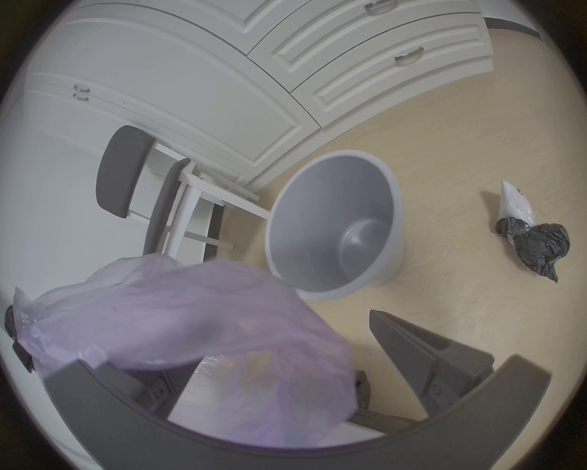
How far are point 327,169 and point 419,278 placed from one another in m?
0.301

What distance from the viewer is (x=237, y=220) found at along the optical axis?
0.992m

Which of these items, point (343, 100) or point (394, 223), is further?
point (343, 100)

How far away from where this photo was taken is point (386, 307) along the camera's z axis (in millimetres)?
316

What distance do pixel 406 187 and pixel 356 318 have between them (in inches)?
14.17

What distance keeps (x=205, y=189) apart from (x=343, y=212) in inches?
14.01

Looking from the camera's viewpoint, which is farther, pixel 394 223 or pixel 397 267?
pixel 397 267

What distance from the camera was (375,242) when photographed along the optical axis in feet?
1.240

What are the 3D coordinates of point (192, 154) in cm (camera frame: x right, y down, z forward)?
(-46.6, -37.4, 60.7)

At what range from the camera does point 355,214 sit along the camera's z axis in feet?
1.244

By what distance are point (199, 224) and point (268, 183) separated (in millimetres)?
636

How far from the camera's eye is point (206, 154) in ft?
2.031

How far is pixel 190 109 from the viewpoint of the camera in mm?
415

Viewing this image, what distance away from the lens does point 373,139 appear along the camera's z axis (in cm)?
46.0

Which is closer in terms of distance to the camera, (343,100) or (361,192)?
(361,192)

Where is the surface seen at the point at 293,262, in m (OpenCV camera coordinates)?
(0.001, 0.051, 0.297)

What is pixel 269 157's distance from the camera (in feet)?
2.211

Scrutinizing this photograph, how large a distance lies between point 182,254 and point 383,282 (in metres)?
1.130

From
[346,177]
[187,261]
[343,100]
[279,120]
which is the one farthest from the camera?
[187,261]

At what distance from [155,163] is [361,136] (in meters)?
0.961

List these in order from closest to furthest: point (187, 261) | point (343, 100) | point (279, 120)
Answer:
1. point (343, 100)
2. point (279, 120)
3. point (187, 261)

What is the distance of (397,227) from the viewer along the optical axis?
139mm

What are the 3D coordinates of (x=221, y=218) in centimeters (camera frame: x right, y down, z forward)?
(-58.2, -13.8, 121.6)
